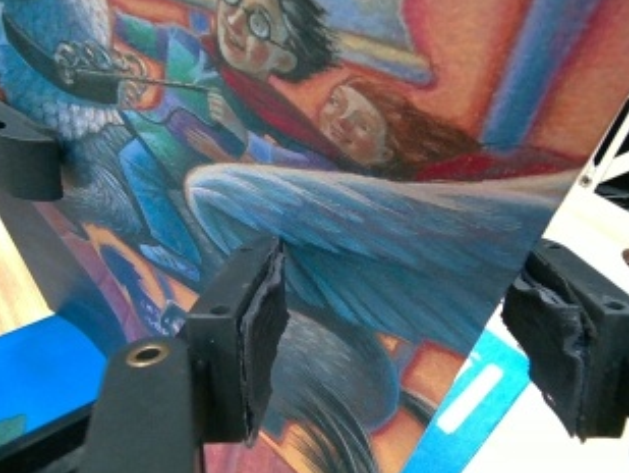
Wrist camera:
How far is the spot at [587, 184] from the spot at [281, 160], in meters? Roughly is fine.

0.37 m

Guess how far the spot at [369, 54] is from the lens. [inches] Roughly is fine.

3 in

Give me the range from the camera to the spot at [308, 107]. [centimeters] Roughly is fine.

8 cm

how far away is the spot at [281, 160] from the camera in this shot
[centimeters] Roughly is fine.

9 cm

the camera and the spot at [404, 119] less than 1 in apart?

no

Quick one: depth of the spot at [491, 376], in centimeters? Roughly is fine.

21 cm

